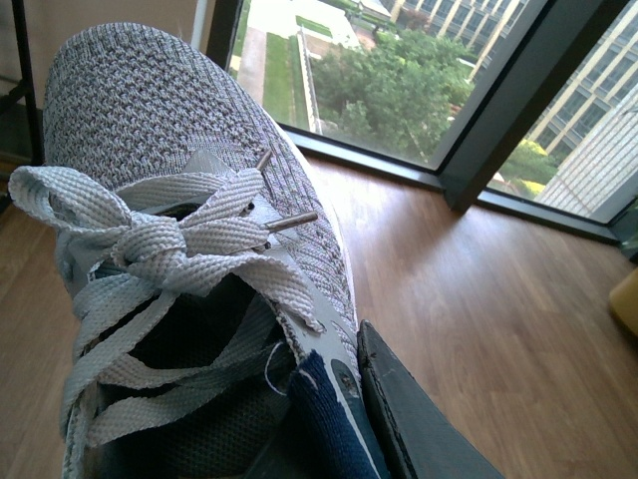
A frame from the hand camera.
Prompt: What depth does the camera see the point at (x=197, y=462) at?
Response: 9.6 centimetres

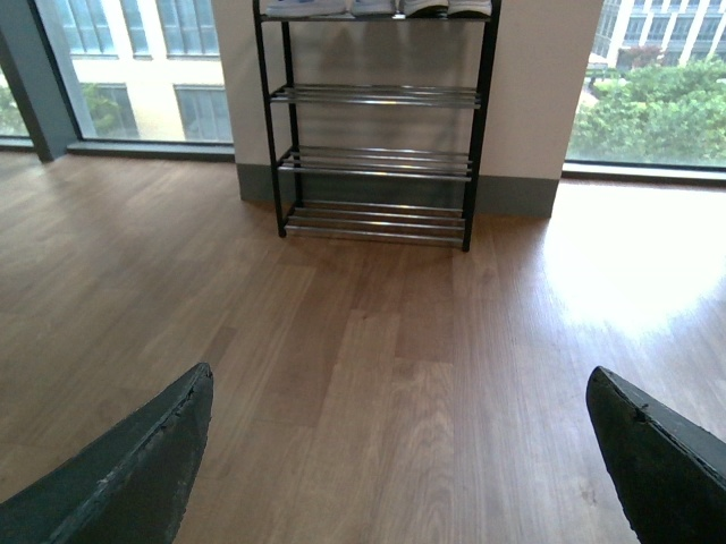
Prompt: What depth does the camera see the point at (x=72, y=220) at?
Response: 129.9 centimetres

